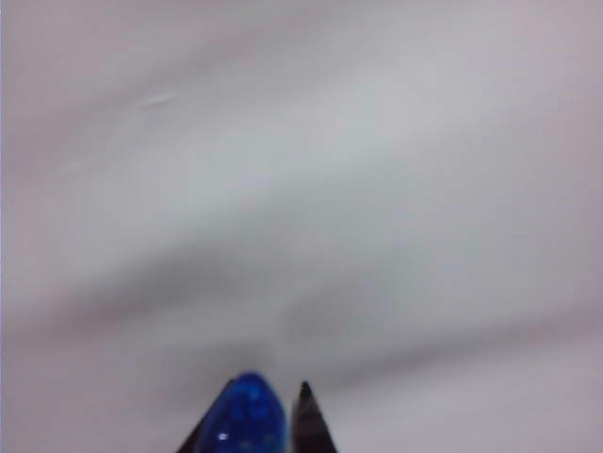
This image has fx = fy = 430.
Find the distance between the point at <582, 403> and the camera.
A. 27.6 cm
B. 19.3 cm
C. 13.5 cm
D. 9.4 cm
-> C
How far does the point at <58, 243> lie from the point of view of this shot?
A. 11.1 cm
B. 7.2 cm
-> A
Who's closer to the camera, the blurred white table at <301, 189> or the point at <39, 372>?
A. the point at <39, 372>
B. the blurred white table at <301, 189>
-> B
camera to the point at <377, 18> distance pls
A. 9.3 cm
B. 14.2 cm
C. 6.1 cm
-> A
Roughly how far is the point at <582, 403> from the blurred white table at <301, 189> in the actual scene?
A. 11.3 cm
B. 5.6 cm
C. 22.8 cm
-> A
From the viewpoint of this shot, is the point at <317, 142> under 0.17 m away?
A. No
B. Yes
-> B
